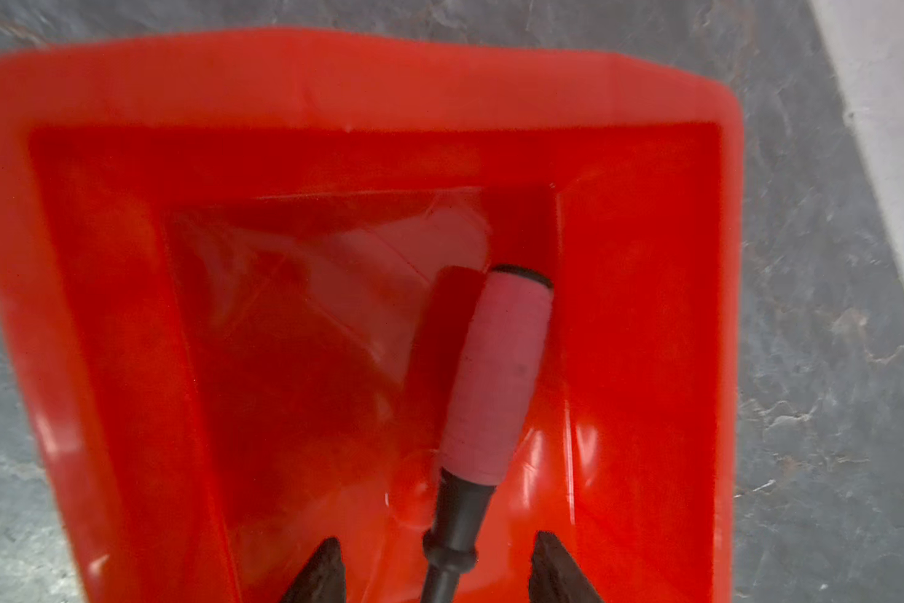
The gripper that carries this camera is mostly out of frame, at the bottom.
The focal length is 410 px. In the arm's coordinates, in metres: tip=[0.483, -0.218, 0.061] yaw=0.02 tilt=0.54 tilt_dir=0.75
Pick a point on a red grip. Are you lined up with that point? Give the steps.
Red grip: at (523, 313)
Going straight down, the gripper lands at: (381, 486)
Error right in the image ≈ 0.030 m
Error up in the image ≈ 0.052 m
Image right, in the arm's axes = (cos(yaw), sin(yaw)) = (cos(0.02), sin(0.02)) = (1.000, 0.020)
Image up, in the arm's axes = (-sin(yaw), cos(yaw)) = (-0.020, 1.000)
Move = error right × image right + error up × image up = 0.030 × (1.000, 0.020) + 0.052 × (-0.020, 1.000) = (0.029, 0.053) m
New position = tip + move = (0.483, -0.218) + (0.029, 0.053) = (0.512, -0.165) m
Distance to move = √(0.029² + 0.053²) = 0.060 m
Lined up (within 0.02 m)? 0.060 ≥ 0.02, so no
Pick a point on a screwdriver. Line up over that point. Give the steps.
Screwdriver: at (495, 382)
Going straight down, the gripper lands at: (381, 486)
Error right in the image ≈ 0.024 m
Error up in the image ≈ 0.035 m
Image right, in the arm's axes = (cos(yaw), sin(yaw)) = (cos(0.02), sin(0.02)) = (1.000, 0.020)
Image up, in the arm's axes = (-sin(yaw), cos(yaw)) = (-0.020, 1.000)
Move = error right × image right + error up × image up = 0.024 × (1.000, 0.020) + 0.035 × (-0.020, 1.000) = (0.023, 0.035) m
New position = tip + move = (0.483, -0.218) + (0.023, 0.035) = (0.506, -0.183) m
Distance to move = √(0.023² + 0.035²) = 0.042 m
Lined up before moving (within 0.02 m)? 0.042 ≥ 0.02, so no
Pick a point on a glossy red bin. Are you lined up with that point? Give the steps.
Glossy red bin: at (244, 205)
Going straight down, the gripper lands at: (381, 486)
Error right in the image ≈ -0.035 m
Error up in the image ≈ 0.079 m
Image right, in the arm's axes = (cos(yaw), sin(yaw)) = (cos(0.02), sin(0.02)) = (1.000, 0.020)
Image up, in the arm's axes = (-sin(yaw), cos(yaw)) = (-0.020, 1.000)
Move = error right × image right + error up × image up = -0.035 × (1.000, 0.020) + 0.079 × (-0.020, 1.000) = (-0.037, 0.078) m
New position = tip + move = (0.483, -0.218) + (-0.037, 0.078) = (0.446, -0.140) m
Distance to move = √((-0.037)² + 0.078²) = 0.086 m
Lined up (within 0.02 m)? 0.086 ≥ 0.02, so no
